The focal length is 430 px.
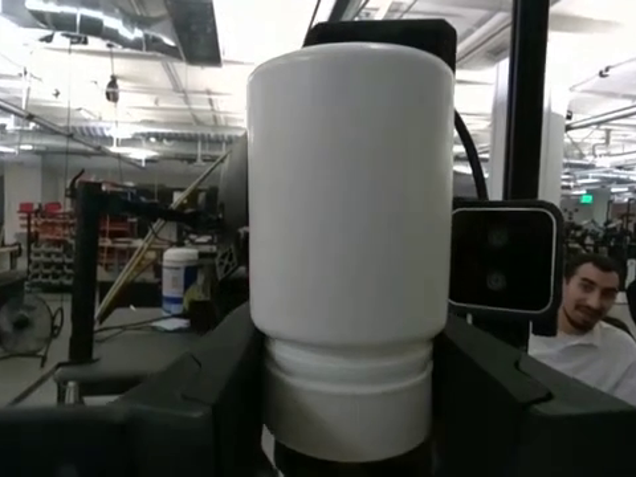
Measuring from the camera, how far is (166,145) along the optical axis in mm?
4958

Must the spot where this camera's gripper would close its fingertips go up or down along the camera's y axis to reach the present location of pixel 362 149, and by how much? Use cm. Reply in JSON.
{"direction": "up", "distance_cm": 3.7}

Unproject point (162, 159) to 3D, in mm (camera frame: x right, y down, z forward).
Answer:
(-1839, -928, 4981)

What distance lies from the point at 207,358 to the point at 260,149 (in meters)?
0.044

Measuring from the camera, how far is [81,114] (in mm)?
4652

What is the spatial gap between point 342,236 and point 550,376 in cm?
4.1

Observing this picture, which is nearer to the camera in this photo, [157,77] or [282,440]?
[282,440]

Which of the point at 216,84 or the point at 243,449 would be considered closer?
the point at 243,449

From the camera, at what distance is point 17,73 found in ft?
14.032

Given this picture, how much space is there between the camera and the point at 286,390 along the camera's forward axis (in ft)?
0.291

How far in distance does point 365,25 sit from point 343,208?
95mm

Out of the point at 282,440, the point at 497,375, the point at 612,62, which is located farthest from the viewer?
the point at 612,62

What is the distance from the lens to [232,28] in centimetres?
372.4

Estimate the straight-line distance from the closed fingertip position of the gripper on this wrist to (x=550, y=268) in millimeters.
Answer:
99

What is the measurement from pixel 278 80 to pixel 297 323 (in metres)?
0.048

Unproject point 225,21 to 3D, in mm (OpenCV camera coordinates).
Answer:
(-786, -1838, 3610)

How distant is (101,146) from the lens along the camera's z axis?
479.5 centimetres

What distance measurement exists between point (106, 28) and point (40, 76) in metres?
1.509

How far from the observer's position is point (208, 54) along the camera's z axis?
3.895 metres

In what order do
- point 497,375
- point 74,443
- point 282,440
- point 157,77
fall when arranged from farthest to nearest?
point 157,77
point 282,440
point 497,375
point 74,443

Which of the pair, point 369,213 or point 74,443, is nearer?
point 74,443

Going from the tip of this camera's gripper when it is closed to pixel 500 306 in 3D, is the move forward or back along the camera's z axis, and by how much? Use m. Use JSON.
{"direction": "forward", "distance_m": 0.055}

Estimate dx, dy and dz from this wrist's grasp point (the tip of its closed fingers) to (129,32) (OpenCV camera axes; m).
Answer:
(-1.602, -1.759, 3.437)

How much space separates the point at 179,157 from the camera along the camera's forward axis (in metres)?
5.013

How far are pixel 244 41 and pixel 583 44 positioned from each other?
2.943 m

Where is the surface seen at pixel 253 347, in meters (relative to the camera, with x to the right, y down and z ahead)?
(-0.012, 0.021, 0.082)

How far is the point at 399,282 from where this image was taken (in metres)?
0.083
